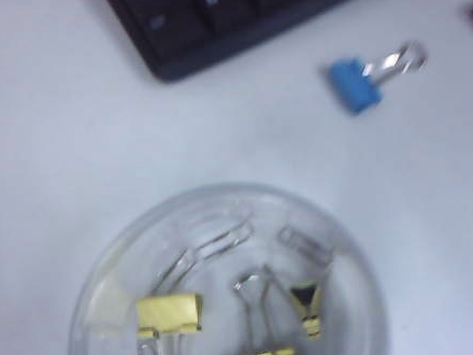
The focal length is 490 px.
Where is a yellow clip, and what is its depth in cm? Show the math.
Location: (176, 312)
Edges: (139, 318), (201, 311)
Size in the image = sqrt((201 - 139)**2 + (318 - 311)**2) = 62 px
True size ~ 2.6 cm
Depth = focal length * true size / size in the image = 490 * 2.6 / 62 = 20.5 cm
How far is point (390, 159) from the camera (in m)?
0.23
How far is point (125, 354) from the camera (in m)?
0.21
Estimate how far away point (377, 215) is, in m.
0.23
